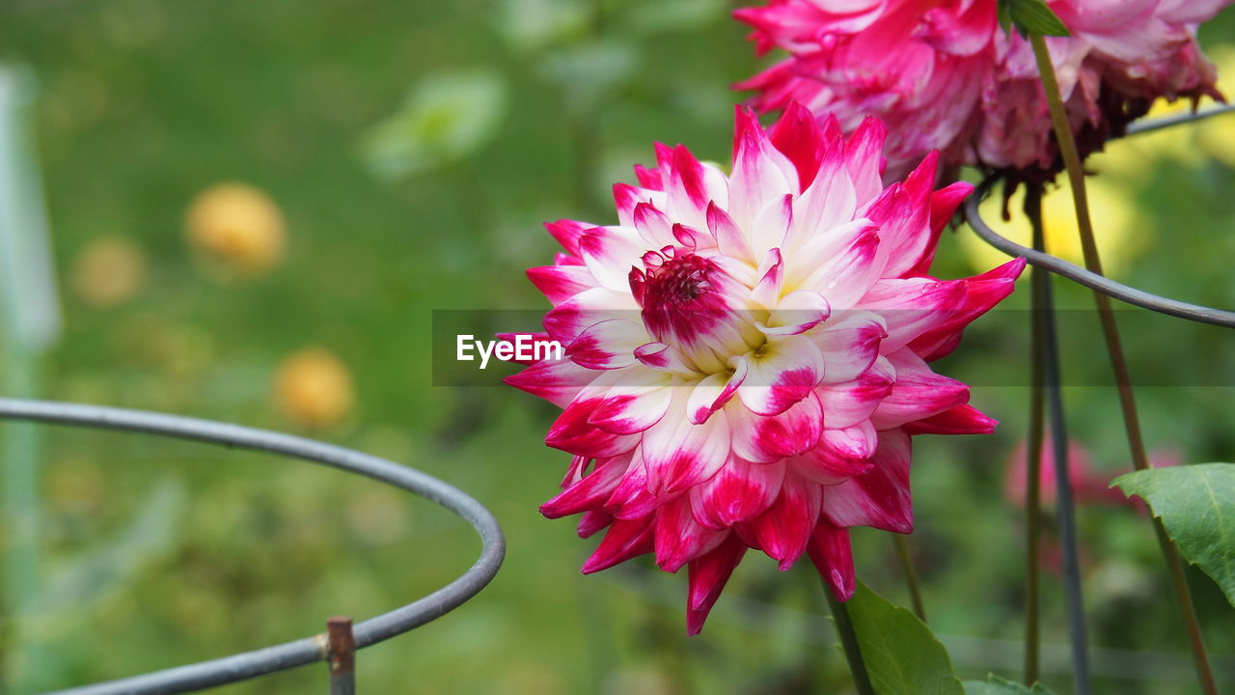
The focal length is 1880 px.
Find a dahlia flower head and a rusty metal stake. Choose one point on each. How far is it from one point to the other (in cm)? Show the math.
Dahlia flower head: pixel (754, 352), depth ≈ 52.1 cm
Rusty metal stake: pixel (341, 655), depth ≈ 46.9 cm
Offset across the image ≈ 13.1 cm
Depth offset = 52.1 - 46.9 = 5.2 cm
Straight-line distance = sqrt(offset across the image^2 + depth offset^2) = sqrt(13.1^2 + 5.2^2) = 14.1 cm
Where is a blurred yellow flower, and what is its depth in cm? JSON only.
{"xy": [1063, 227], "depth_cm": 108.6}
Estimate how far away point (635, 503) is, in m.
0.51
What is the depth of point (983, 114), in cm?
59.2
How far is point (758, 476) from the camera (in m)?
0.51
